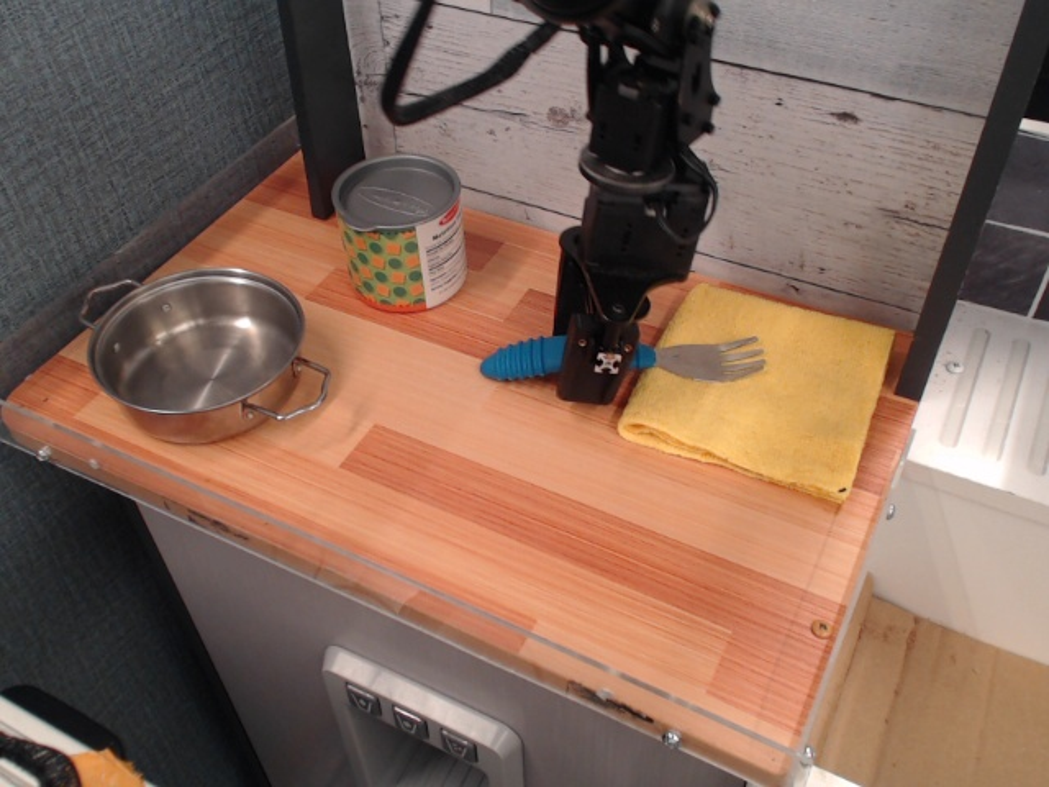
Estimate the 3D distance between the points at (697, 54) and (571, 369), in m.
0.144
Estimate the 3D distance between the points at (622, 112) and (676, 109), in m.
0.022
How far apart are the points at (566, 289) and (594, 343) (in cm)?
7.1
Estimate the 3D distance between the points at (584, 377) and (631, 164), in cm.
10.3
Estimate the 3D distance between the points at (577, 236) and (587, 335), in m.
0.072
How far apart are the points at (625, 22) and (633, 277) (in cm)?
12.0
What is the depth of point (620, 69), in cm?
40.2
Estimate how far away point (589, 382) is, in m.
0.461
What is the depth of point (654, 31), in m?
0.348
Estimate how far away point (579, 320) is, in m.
0.431
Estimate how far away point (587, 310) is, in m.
0.507
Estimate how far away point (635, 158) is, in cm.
40.3
